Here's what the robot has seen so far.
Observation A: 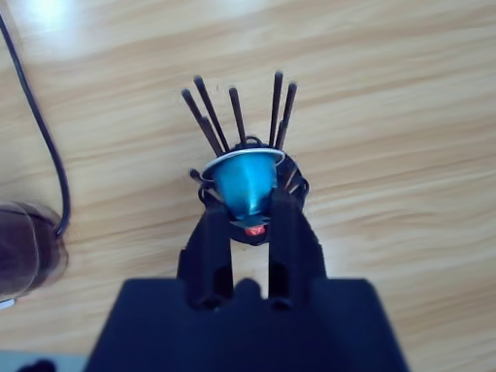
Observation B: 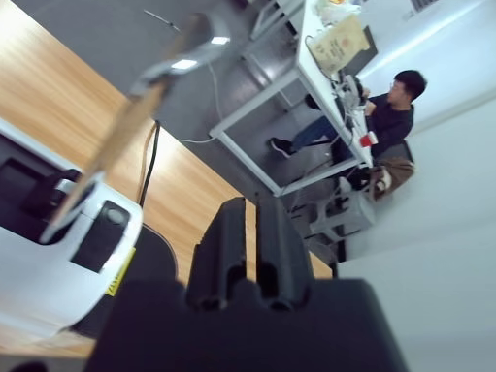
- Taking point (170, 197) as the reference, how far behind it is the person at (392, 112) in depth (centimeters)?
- approximately 149.7 centimetres
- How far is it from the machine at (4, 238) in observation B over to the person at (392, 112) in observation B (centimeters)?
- approximately 223.9 centimetres
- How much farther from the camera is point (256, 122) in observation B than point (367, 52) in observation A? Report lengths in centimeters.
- 218.5 centimetres
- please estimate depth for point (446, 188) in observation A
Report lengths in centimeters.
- approximately 31.9 centimetres
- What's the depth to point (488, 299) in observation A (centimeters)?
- approximately 30.2 centimetres
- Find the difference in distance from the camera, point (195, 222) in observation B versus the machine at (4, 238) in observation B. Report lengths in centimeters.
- approximately 39.4 centimetres
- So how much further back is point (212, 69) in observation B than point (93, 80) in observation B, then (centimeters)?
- approximately 186.7 centimetres
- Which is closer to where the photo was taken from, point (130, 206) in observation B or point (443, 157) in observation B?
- point (130, 206) in observation B
